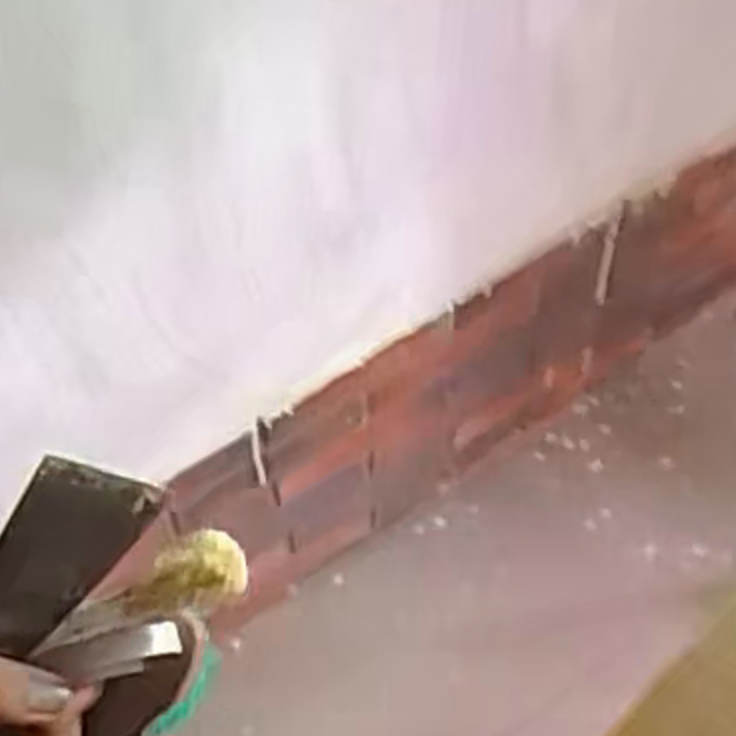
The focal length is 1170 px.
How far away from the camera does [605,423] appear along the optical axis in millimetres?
1567

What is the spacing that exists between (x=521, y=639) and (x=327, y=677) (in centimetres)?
23.9

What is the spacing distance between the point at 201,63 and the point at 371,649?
78.5cm

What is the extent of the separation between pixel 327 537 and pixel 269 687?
19.8cm

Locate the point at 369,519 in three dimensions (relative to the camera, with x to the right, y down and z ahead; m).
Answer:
(0.001, 0.180, 1.381)

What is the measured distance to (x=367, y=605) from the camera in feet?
4.684

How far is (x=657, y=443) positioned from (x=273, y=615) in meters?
0.543

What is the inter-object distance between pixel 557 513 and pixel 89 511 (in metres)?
1.163

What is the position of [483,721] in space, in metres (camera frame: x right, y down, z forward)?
(0.135, 0.415, 1.340)

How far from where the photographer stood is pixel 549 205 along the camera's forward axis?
4.013 feet

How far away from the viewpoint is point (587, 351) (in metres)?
1.475

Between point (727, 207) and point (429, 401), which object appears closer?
point (429, 401)

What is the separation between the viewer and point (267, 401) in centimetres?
113.6

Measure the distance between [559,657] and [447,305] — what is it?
45.9 cm

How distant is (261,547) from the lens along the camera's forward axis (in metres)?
1.301

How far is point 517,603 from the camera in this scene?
4.644 ft

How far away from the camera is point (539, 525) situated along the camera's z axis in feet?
4.844

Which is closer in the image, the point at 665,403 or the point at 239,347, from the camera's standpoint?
the point at 239,347

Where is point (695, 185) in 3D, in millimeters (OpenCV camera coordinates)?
(391, -217, 1417)

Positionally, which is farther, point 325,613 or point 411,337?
point 325,613

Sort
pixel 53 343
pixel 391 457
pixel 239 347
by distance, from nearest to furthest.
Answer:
pixel 53 343
pixel 239 347
pixel 391 457

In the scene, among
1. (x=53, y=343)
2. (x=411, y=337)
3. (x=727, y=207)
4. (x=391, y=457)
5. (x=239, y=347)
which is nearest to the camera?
(x=53, y=343)

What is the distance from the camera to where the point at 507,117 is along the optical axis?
3.578 feet
